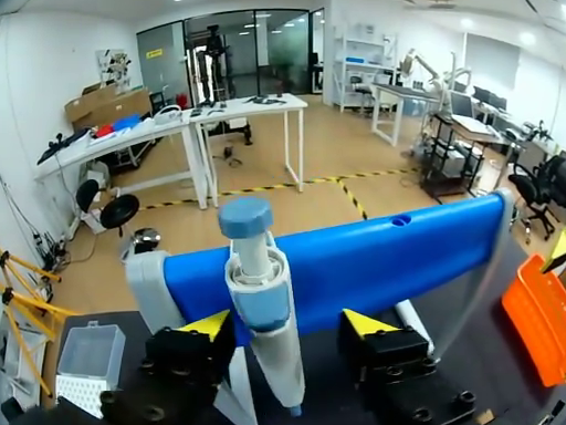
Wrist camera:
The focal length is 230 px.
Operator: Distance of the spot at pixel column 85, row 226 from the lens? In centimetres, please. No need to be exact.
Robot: About 175 centimetres.
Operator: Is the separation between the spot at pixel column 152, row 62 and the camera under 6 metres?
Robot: Yes.
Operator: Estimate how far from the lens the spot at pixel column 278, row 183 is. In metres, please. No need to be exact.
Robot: About 2.09 metres.
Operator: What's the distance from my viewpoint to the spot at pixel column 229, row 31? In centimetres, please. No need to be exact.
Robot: About 395 centimetres.
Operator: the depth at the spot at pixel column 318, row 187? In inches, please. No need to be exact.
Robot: About 79 inches.
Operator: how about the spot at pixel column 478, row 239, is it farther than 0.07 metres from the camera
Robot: Yes.
